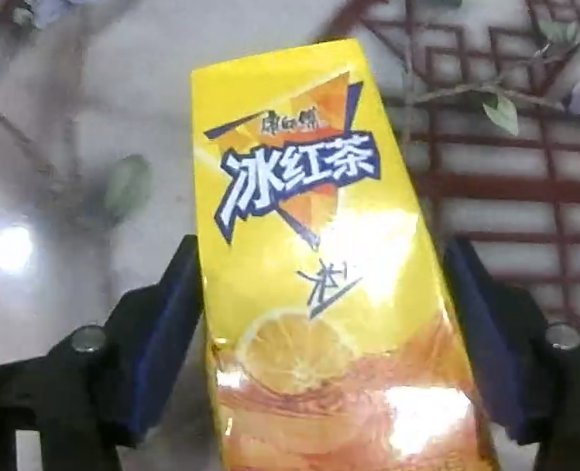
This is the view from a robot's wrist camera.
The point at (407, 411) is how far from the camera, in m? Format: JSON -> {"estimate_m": 0.094}
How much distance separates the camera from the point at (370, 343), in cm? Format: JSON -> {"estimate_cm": 10.1}
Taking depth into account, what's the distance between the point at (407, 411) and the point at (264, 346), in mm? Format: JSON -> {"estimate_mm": 34}
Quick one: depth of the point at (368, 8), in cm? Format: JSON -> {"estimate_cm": 20.9}
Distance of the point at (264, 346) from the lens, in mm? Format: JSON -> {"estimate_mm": 103}
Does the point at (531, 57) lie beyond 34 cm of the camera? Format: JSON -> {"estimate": false}
